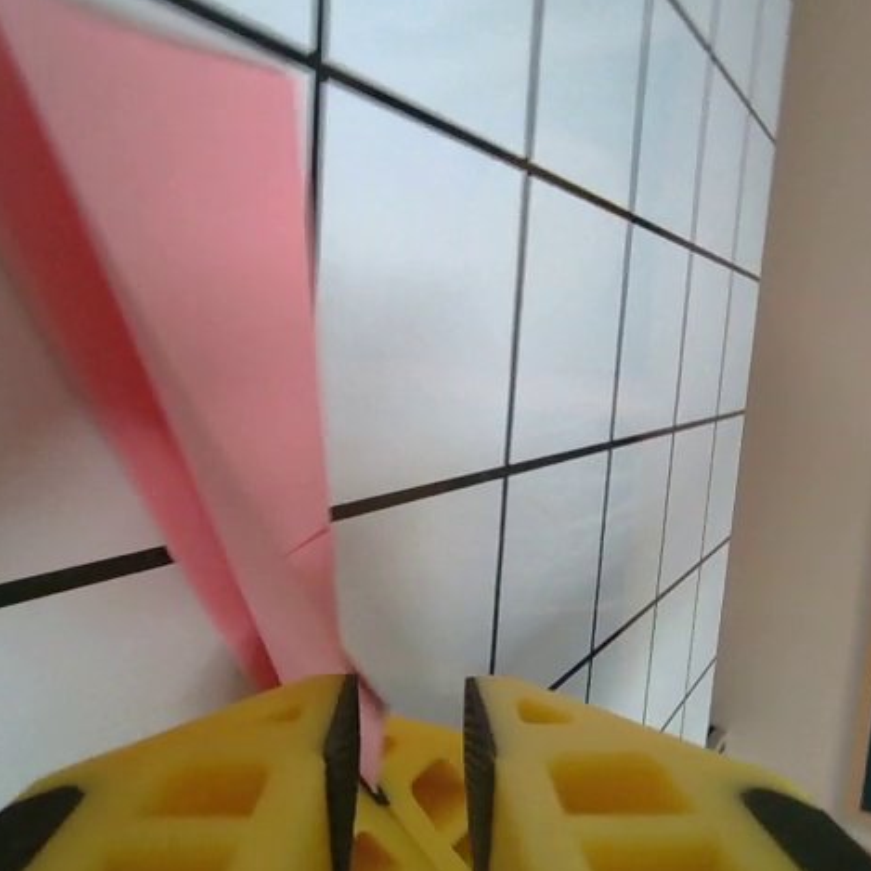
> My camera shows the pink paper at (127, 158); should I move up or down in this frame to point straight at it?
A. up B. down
A
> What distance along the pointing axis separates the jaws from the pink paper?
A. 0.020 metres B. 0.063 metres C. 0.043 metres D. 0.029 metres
B
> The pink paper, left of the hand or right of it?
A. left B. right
A
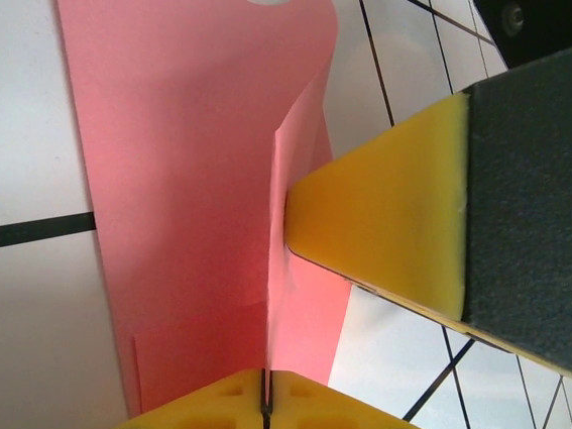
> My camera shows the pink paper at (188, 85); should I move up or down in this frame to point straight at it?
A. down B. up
B
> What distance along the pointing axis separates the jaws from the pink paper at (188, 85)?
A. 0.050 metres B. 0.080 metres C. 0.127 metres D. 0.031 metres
A
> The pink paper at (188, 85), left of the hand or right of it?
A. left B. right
A
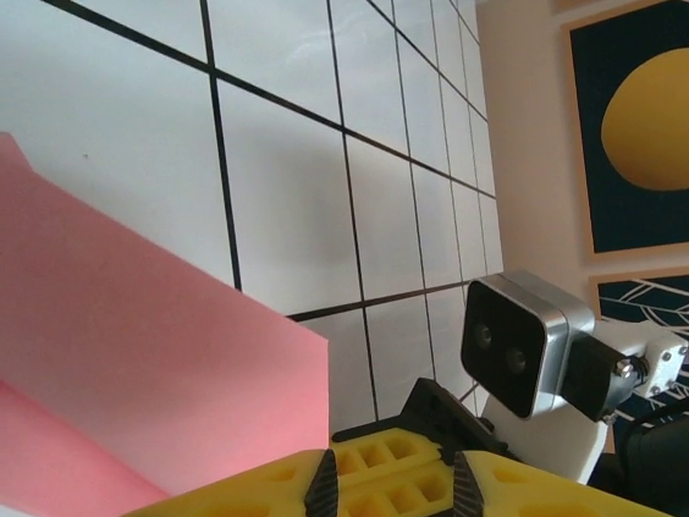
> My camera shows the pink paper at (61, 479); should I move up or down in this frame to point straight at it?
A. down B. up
A
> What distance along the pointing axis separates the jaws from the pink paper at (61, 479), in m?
0.017 metres.
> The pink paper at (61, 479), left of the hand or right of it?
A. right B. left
B
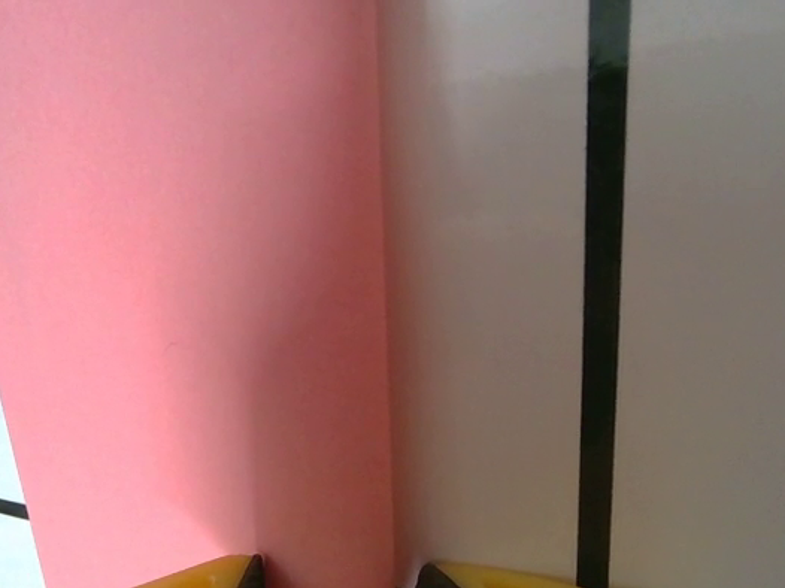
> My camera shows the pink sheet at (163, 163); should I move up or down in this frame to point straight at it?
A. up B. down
A
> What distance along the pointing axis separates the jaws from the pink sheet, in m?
0.018 metres.
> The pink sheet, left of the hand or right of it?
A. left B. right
A
